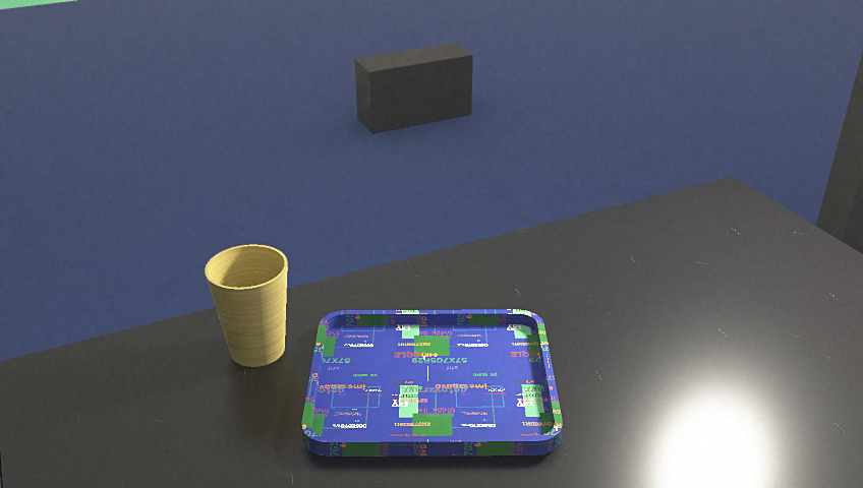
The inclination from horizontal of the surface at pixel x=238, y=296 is 83 deg.
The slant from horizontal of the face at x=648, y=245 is 0 deg.
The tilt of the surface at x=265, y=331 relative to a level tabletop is 83 deg.
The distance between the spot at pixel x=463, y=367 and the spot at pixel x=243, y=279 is 10 inches.
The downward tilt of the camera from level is 32 deg.
